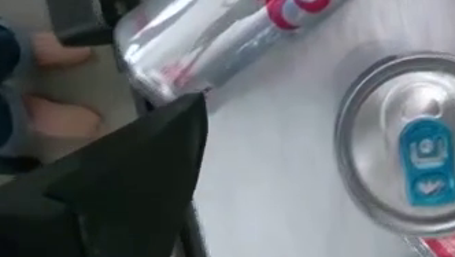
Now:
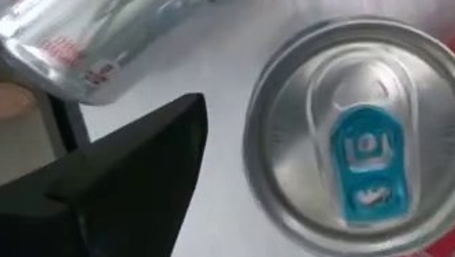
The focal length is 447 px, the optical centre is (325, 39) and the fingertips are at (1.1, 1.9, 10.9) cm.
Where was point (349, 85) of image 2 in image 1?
[413, 103]
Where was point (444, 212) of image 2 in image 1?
out of view
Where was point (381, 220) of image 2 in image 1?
[437, 207]
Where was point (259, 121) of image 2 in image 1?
[346, 129]
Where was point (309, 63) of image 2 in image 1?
[382, 87]
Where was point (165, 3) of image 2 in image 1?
[253, 37]
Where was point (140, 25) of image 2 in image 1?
[232, 54]
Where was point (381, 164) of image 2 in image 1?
[437, 162]
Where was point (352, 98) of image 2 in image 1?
[415, 112]
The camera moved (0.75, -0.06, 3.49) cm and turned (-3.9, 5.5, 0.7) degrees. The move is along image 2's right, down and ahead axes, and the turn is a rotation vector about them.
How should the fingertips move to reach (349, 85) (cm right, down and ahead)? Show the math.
Match in image 1: (413, 103)
Lens distortion: small
Corrected for the turn = (413, 103) rotated by (3.9, -5.5, -0.7) degrees = (369, 71)
Parallax in x = 369 - 349 = 20 px
Pixels from centre = 369 - 325 = 44 px
Depth = (focal length * move right - pixels from centre * move ahead) / parallax = (447 * 0.75 - 44 * 3.49) / 20 = (335.25 - 153.56) / 20 = 181.69 / 20 = 9.1 cm
Right of the camera = (x - centre x) * depth / focal length = (349 - 325) * 9.1 / 447 = 0.5 cm
Down from the camera = (y - centre y) * depth / focal length = (85 - 39) * 9.1 / 447 = 0.9 cm
From the fingertips = (right, down, depth) - fingertips = (0.5, 0.9, 9.1) - (1.1, 1.9, 10.9) = (-0.6, -1.0, -1.8) cm
Would closing now pinch that exact spot? maybe
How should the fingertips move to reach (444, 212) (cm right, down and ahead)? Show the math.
Match in image 1: out of view, so can't triangulate
Estimated depth ~ 9.6 cm
Right of the camera = (x - centre x) * depth / focal length = (444 - 325) * 9.6 / 447 = 2.6 cm
Down from the camera = (y - centre y) * depth / focal length = (212 - 39) * 9.6 / 447 = 3.7 cm
From the fingertips = (right, down, depth) - fingertips = (2.6, 3.7, 9.6) - (1.1, 1.9, 10.9) = (1.5, 1.8, -1.3) cm
Would closing now pinch that exact spot? maybe
